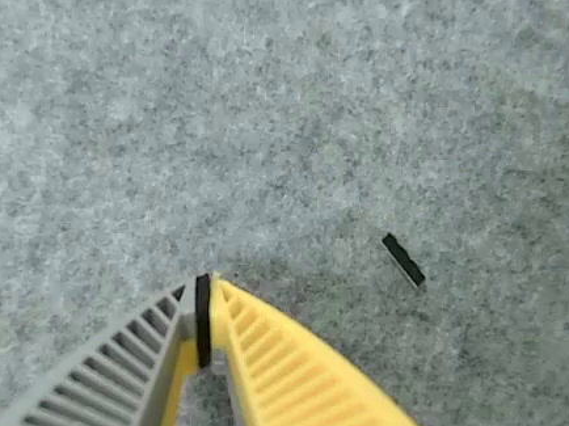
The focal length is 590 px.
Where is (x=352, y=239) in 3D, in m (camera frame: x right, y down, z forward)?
(0.015, 0.006, 0.132)

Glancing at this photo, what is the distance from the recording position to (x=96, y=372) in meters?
0.10

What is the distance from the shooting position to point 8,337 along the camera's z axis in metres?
0.12

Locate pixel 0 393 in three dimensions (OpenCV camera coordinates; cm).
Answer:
(-6.0, 3.8, 12.3)

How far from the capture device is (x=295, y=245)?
13.1cm

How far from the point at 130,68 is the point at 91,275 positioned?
0.05m

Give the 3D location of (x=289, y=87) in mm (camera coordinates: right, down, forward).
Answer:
(1, -28, 133)

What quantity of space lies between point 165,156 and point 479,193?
70 millimetres

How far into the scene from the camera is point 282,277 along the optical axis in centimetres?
13.0

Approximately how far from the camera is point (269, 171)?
0.13 m

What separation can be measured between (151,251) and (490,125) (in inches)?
3.17

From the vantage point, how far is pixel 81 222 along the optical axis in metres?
0.13

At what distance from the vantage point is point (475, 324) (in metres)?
0.14

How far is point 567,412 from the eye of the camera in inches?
5.36

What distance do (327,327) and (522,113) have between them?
6.5cm

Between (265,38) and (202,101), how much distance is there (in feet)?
0.07

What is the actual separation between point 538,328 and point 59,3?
0.420 ft

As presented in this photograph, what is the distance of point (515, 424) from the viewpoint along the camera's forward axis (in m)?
0.14
